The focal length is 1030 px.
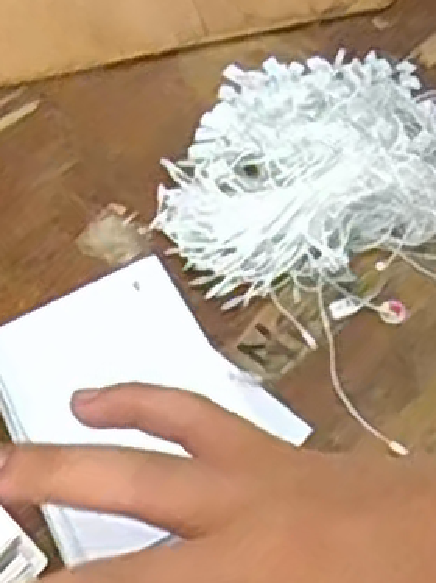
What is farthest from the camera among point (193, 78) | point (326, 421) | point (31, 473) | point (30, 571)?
point (193, 78)

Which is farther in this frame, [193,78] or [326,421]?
[193,78]

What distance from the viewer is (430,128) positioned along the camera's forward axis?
0.45m

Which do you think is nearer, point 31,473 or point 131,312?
point 31,473

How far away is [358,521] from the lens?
26.3cm

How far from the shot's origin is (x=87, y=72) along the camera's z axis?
1.547 ft

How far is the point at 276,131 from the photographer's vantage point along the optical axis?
433 millimetres

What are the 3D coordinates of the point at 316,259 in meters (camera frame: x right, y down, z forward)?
(0.039, -0.013, 0.410)

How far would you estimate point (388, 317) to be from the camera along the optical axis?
407 mm

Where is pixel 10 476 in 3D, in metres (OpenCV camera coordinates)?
(-0.051, 0.045, 0.259)

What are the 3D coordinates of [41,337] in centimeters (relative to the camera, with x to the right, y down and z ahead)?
(-6.7, 1.7, 39.4)

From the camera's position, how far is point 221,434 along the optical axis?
0.29m

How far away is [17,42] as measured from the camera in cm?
47.9

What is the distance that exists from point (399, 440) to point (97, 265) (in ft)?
0.45

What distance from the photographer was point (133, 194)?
1.433 feet

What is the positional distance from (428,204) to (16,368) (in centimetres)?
16.9

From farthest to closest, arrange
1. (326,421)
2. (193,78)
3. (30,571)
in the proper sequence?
1. (193,78)
2. (326,421)
3. (30,571)

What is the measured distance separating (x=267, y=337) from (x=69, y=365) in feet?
0.25

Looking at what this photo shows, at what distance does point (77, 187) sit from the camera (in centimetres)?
43.7

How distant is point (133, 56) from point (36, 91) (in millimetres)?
48

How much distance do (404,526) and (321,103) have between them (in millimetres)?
227

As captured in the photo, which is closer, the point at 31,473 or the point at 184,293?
the point at 31,473
